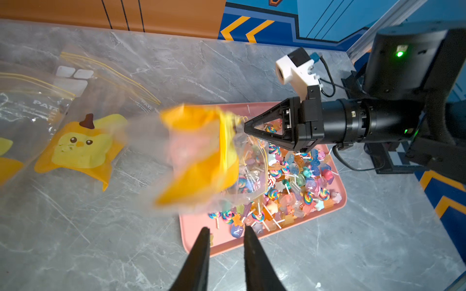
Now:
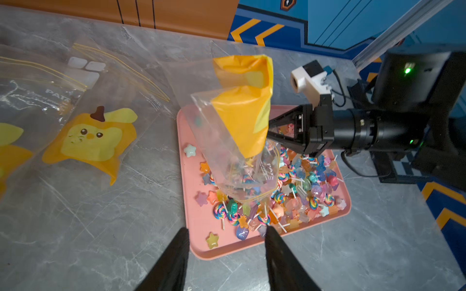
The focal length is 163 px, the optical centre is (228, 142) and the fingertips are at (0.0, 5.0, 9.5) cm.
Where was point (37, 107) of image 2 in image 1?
[26, 118]
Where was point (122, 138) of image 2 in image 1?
[112, 144]
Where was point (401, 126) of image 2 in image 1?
[394, 115]
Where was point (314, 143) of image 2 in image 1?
[303, 141]
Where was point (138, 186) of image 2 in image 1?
[132, 190]
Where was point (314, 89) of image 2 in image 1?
[301, 79]
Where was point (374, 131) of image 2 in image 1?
[366, 122]
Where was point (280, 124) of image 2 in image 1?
[267, 120]
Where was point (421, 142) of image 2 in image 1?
[416, 131]
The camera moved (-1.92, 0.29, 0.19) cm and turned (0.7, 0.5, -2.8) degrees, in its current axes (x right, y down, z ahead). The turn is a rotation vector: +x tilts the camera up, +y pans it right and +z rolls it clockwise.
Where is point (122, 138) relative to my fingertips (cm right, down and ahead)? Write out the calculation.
Same point in image 1: (112, 144)
Lens distortion: small
With the camera's turn undone = (112, 144) rotated by (-0.7, -0.5, 2.8) degrees = (110, 140)
Shift in x = 110 - 122 = -12 px
Pixels from centre = 110 - 228 = -118 px
Depth = (focal length * move right - pixels from centre * move ahead) / shift = (163 * (-1.92) - (-118) * 0.19) / (-12) = (-312.96 - (-22.42)) / (-12) = -290.54 / (-12) = 24.2 cm
Right of the camera = (x - centre x) * depth / focal length = (122 - 228) * 24.2 / 163 = -15.7 cm
Down from the camera = (y - centre y) * depth / focal length = (138 - 142) * 24.2 / 163 = -0.6 cm
Offset = (right, down, depth) - fingertips = (-15.7, -0.6, 24.2) - (0.0, 5.0, 9.5) = (-15.7, -5.6, 14.7) cm
Would the fingertips close on that exact spot? no
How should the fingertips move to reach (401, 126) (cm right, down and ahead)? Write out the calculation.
Same point in image 1: (394, 115)
Lens distortion: small
With the camera's turn undone = (394, 115) rotated by (-0.7, -0.5, 2.8) degrees = (392, 125)
Shift in x = 392 - 401 = -9 px, too small to triangulate
Depth ≈ 20.8 cm
Right of the camera = (x - centre x) * depth / focal length = (401 - 228) * 20.8 / 163 = 22.1 cm
Down from the camera = (y - centre y) * depth / focal length = (126 - 142) * 20.8 / 163 = -2.0 cm
Offset = (right, down, depth) - fingertips = (22.1, -2.0, 20.8) - (0.0, 5.0, 9.5) = (22.1, -7.0, 11.3) cm
Would the fingertips close on that exact spot? no
